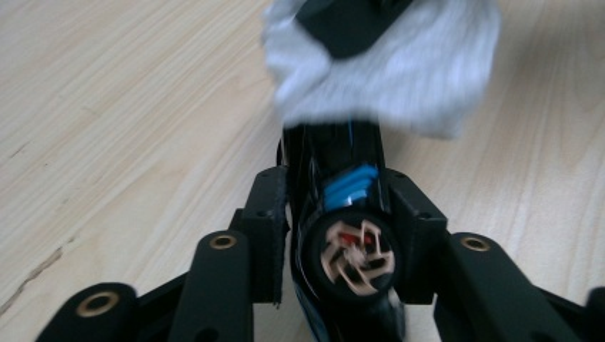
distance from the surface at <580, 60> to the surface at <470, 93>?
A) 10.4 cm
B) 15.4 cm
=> B
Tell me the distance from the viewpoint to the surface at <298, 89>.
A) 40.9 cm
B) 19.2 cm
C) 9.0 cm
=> C
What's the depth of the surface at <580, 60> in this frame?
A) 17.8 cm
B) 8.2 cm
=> A
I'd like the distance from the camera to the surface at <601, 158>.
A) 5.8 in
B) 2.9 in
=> A
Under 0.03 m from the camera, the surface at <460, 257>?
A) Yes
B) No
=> B
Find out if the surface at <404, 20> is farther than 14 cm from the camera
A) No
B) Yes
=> A
